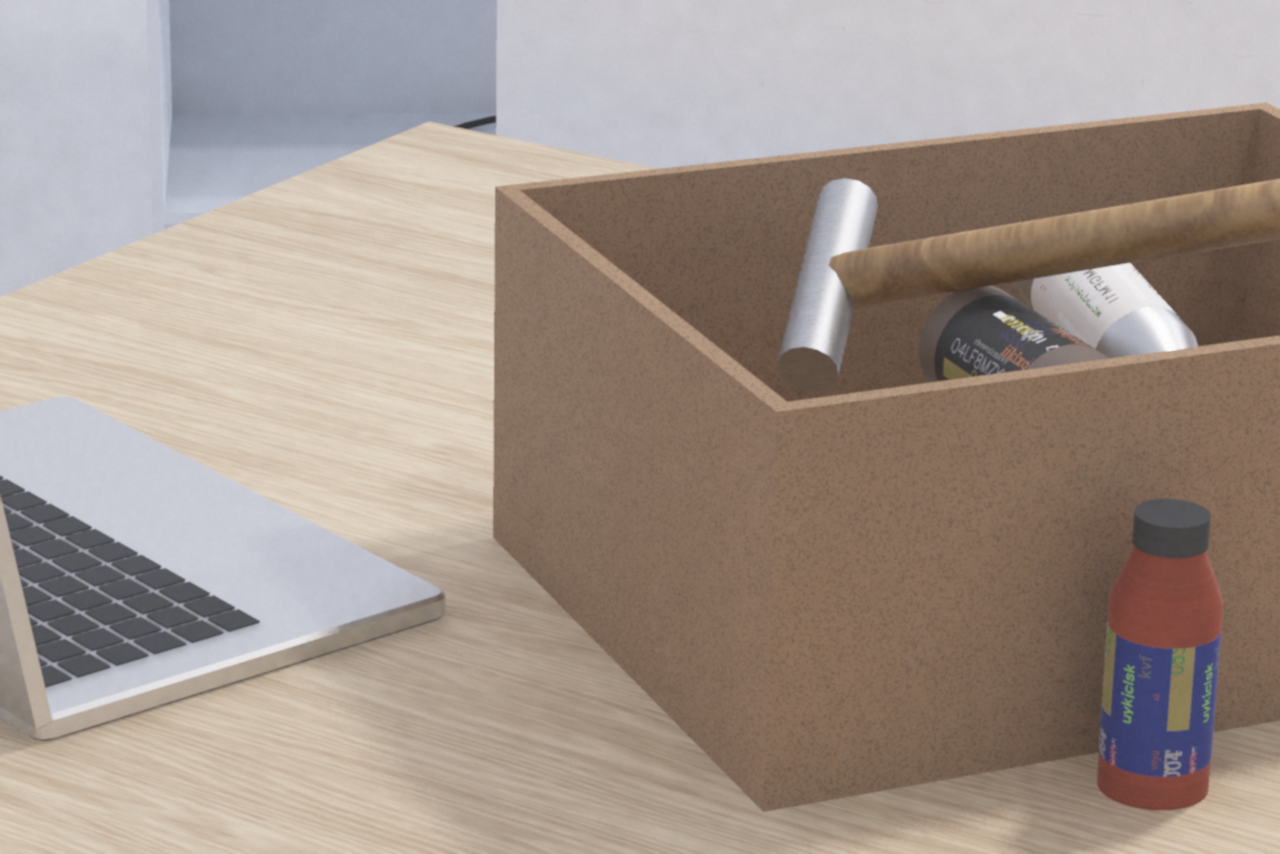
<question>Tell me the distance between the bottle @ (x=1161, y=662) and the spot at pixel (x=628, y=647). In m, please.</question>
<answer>0.25</answer>
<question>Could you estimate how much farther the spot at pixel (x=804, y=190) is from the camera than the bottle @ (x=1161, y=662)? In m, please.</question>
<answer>0.26</answer>
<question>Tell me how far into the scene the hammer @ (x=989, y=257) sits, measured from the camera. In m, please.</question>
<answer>1.69</answer>
